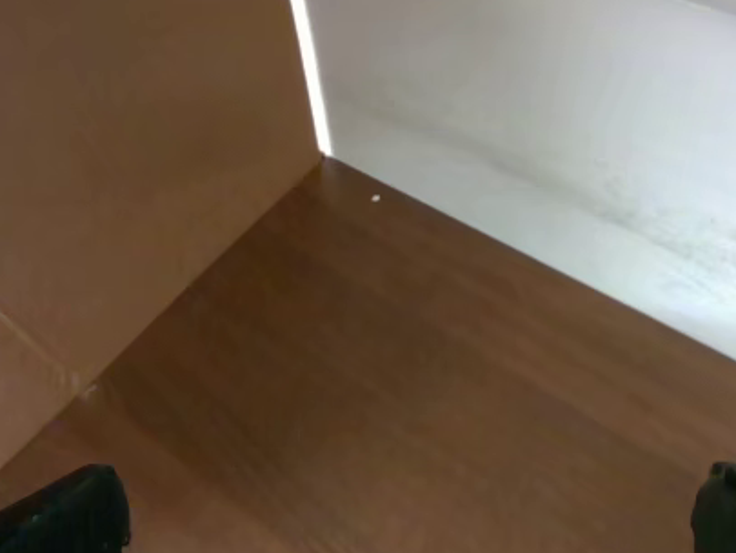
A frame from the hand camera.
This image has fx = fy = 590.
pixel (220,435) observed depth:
621 millimetres
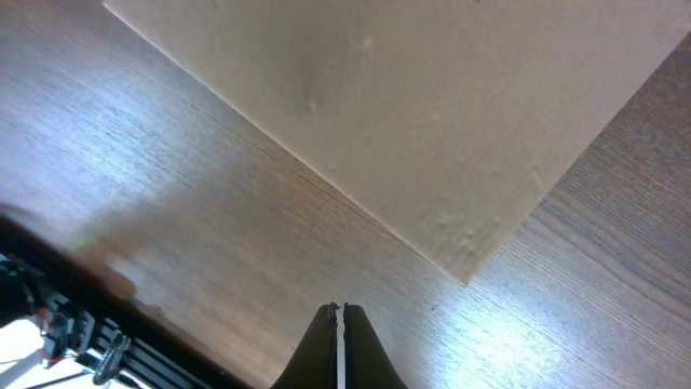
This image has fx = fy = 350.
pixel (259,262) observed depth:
331 millimetres
